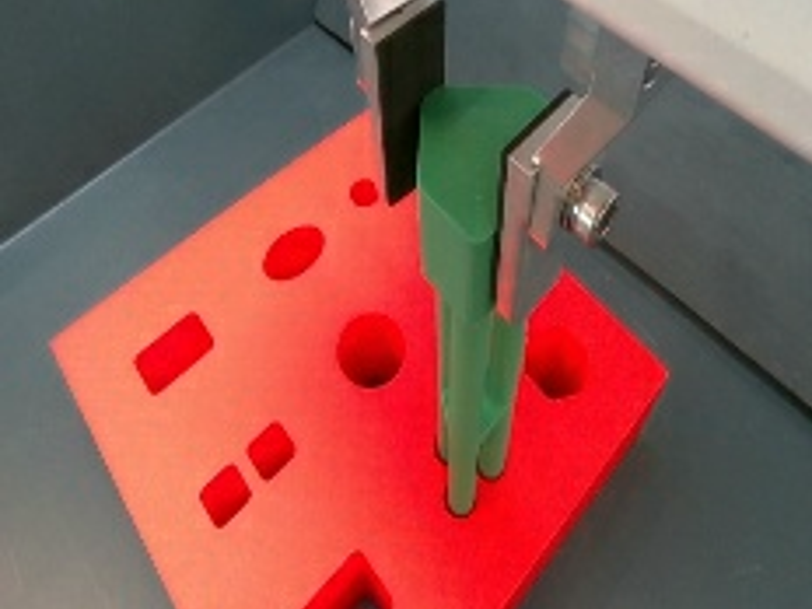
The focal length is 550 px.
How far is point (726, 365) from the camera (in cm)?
34.5
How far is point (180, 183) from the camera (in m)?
0.403
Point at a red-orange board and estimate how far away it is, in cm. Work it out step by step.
Position in the image: (260, 404)
Opposite edges: (114, 297), (511, 601)
Size in the image = √((511 − 114)² + (601 − 297)²) = 500 px
Actual size ≈ 23.6 cm
Depth = focal length × actual size / size in the image = 550 × 23.6 / 500 = 26.0 cm
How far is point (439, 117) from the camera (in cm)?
14.7
